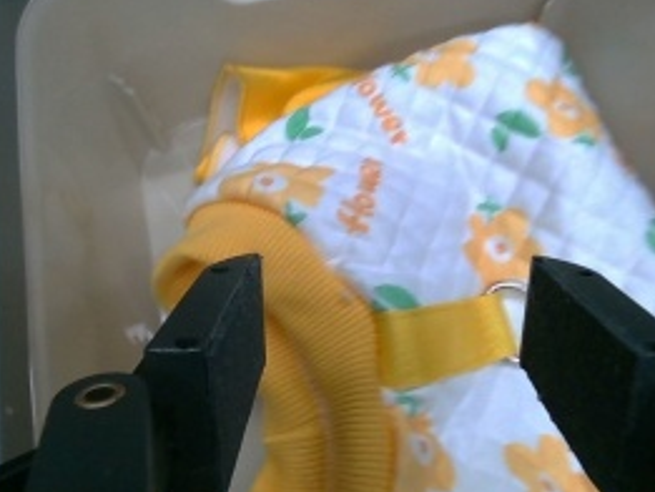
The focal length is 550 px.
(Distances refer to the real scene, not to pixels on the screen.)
The distance of the spot at pixel (427,237) from the spot at pixel (530,124) is about 5.2 centimeters.
The 3D distance between the spot at pixel (445,124) and the yellow strap seen at (447,337) comes to 7.1 centimeters.
The distance between the lens and the spot at pixel (530,124) is 16.8 centimeters.
The distance between the lens and the yellow strap seen at (447,337) is 14.4 centimeters.
In camera coordinates, the spot at pixel (498,304) has a depth of 16.5 centimeters.
The spot at pixel (425,222) lies at roughly 15.6 centimeters from the camera.
